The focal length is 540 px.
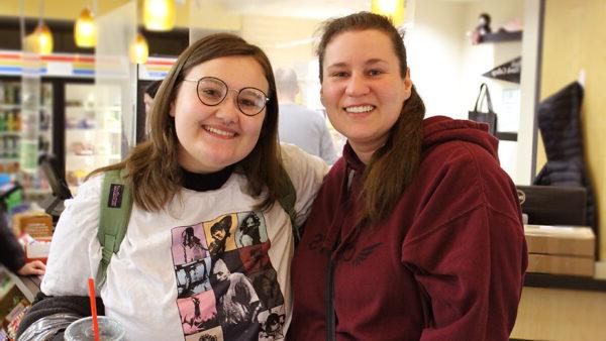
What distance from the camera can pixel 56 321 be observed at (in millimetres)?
1235

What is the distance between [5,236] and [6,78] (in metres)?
0.56

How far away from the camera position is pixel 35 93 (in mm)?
1810

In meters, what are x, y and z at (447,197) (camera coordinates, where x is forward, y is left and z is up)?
(1.10, -0.29, -0.05)

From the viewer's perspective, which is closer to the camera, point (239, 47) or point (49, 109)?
point (239, 47)

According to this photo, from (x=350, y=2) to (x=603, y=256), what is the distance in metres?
2.10

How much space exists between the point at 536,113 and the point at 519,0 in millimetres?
725

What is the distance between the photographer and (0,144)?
161 centimetres

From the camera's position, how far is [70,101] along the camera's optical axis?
550 centimetres

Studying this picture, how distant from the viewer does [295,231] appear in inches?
59.7

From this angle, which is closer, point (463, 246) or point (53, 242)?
point (463, 246)

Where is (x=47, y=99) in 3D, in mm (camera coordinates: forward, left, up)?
(4500, 2107, 588)

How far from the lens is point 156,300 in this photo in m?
1.24

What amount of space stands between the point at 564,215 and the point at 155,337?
1.63m

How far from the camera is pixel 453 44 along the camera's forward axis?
367 centimetres

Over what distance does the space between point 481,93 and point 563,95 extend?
0.60 meters

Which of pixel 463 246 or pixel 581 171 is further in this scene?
pixel 581 171

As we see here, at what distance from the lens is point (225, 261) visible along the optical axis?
1.30 metres

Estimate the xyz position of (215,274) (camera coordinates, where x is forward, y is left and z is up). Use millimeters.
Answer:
(1284, 206, -246)

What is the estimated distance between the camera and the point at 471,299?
1056mm

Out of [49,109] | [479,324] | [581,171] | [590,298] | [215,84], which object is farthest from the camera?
[49,109]

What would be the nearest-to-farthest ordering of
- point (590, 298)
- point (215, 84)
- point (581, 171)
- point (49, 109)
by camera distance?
1. point (215, 84)
2. point (590, 298)
3. point (581, 171)
4. point (49, 109)

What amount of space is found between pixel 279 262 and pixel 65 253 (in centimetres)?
51
